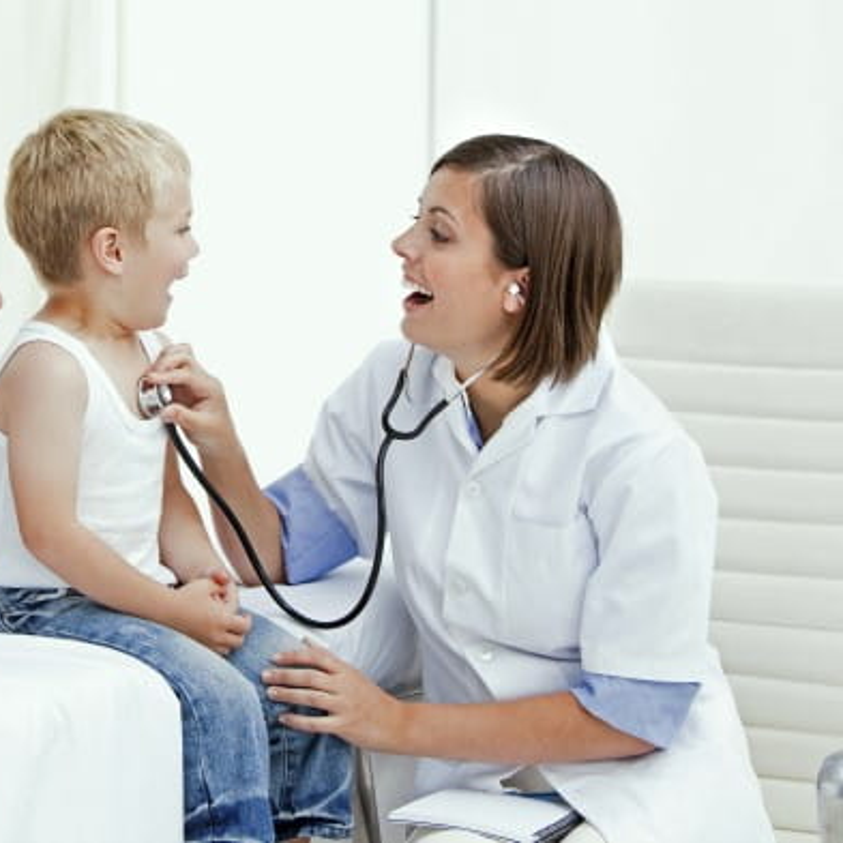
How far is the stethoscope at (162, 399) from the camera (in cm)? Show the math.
Edge pixels: (141, 383), (472, 383)
Real span ≈ 31.5 cm
Span in pixels = 472 − 141 = 331 px
Focal length ≈ 2860 px
Distance from the camera = focal length × real span ÷ span in pixels = 2860 × 31.5 ÷ 331 = 272.2 cm
